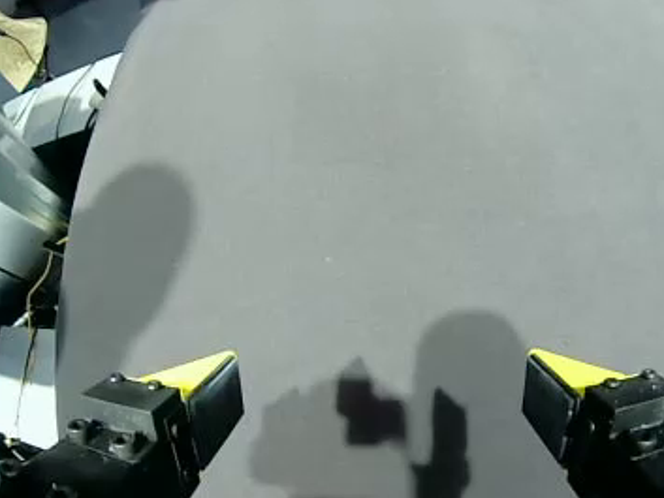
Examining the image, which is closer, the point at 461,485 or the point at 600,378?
the point at 600,378

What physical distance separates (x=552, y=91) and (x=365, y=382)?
287 millimetres

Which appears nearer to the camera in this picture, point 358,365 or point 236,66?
point 358,365

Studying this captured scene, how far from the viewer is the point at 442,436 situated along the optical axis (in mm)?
224

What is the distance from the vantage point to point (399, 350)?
24.8 centimetres

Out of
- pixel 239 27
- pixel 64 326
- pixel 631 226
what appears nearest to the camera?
pixel 631 226

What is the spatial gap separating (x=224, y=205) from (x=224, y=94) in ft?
0.390

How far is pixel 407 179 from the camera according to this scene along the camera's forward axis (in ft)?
0.942

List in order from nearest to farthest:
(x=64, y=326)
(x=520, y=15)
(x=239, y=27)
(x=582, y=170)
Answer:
1. (x=582, y=170)
2. (x=64, y=326)
3. (x=520, y=15)
4. (x=239, y=27)

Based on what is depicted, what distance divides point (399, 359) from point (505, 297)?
81mm

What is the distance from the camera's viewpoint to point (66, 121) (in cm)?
70.9

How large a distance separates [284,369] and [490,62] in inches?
12.15

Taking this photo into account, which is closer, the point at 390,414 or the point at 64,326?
the point at 390,414

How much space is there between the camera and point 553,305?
0.238 m

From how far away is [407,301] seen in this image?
258mm

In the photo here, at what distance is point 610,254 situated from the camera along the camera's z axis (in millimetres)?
240

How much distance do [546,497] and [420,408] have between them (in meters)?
0.109

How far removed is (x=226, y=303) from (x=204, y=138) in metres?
0.152

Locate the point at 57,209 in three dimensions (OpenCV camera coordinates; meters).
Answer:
(-0.508, -0.059, 0.604)

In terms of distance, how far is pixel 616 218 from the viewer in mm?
248

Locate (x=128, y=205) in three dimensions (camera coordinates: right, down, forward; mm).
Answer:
(-183, -35, 324)

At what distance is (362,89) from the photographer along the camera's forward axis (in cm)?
32.3

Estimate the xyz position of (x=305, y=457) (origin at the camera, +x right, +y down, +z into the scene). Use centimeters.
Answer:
(-2.0, 13.6, 23.4)
